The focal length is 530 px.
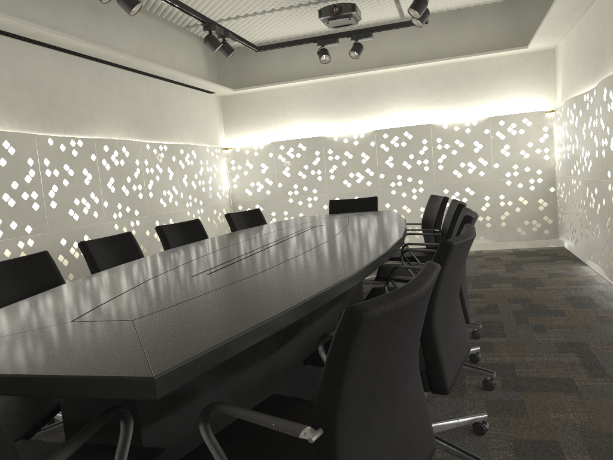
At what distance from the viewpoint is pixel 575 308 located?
331 centimetres

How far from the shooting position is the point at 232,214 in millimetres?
3976

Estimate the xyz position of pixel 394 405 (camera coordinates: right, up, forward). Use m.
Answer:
(0.17, -0.34, 1.02)

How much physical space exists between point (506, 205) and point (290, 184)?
7.75 feet

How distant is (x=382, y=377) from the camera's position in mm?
959

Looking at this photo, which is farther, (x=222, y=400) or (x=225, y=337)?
(x=222, y=400)

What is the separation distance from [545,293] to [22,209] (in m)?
3.55

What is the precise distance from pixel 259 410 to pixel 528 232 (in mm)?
4812

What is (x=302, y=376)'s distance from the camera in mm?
1958

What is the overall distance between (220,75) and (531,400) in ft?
17.4

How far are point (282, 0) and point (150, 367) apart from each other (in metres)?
4.29

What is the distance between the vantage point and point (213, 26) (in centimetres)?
363

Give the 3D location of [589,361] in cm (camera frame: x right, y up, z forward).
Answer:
(131, -61, 246)

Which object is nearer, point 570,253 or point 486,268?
point 486,268

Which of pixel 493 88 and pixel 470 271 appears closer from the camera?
pixel 470 271

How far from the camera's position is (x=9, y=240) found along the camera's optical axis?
10.7 feet

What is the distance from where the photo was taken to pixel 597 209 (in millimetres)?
4090

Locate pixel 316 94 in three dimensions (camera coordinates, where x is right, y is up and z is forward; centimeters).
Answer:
(12, 155, 608)

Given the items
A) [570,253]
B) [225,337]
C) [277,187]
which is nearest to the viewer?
[225,337]

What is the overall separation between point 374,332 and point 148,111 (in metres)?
4.47

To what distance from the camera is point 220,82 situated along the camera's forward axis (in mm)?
6379

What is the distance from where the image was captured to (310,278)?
5.31ft

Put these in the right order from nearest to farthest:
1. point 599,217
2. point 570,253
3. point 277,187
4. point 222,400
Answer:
point 222,400 → point 599,217 → point 570,253 → point 277,187
